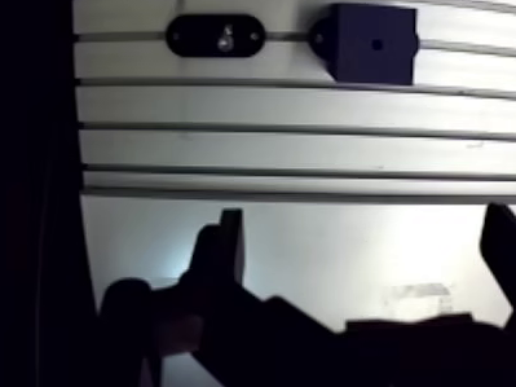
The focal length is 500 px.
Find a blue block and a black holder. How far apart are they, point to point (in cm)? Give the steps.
Blue block: at (360, 55), depth ≈ 44.9 cm
Black holder: at (193, 35), depth ≈ 49.8 cm
Gap across the image ≈ 16.7 cm
Depth gap = 49.8 - 44.9 = 4.9 cm
Total distance = √(gap across the image² + depth gap²) = √(16.7² + 4.9²) = 17.4 cm
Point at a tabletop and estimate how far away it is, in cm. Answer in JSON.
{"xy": [379, 133], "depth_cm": 54.7}
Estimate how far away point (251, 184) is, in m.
0.561
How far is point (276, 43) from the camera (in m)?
0.515
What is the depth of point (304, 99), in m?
0.533
